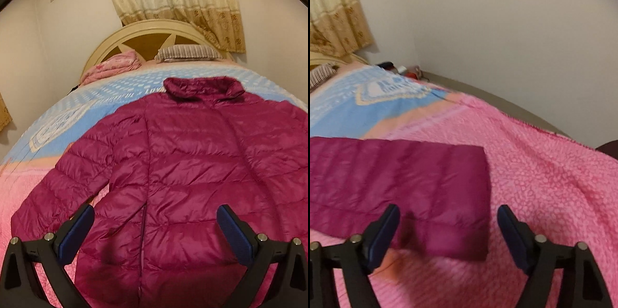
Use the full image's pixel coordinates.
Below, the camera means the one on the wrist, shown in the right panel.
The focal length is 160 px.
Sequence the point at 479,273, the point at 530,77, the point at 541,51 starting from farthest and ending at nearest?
1. the point at 530,77
2. the point at 541,51
3. the point at 479,273

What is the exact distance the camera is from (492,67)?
1.00m

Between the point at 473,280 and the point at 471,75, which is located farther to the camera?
the point at 471,75

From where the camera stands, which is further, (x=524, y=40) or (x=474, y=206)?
(x=524, y=40)

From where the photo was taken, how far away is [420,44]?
136.5cm

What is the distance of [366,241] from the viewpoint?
0.06m

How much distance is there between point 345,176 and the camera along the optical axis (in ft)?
0.53

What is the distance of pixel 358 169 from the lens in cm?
16.8

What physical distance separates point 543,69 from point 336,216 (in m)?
1.02

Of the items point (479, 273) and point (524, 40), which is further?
point (524, 40)

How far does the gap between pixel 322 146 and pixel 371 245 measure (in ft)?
0.85

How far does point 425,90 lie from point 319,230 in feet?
1.14

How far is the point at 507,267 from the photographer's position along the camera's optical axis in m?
0.11

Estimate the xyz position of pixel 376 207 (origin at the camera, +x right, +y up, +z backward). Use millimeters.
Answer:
(-88, -53, -136)

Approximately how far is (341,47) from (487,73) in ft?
4.47

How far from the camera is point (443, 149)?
19.2 cm

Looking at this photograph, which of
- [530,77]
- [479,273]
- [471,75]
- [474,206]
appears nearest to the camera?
[479,273]

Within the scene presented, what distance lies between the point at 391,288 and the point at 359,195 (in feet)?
0.35

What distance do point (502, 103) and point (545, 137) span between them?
1.01 m

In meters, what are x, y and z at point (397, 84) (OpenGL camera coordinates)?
(-0.183, 0.201, -0.393)

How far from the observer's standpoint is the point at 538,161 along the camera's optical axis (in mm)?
185

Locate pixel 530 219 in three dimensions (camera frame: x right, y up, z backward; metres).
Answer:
(0.068, -0.063, -0.138)

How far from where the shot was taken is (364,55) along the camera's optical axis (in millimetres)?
1178
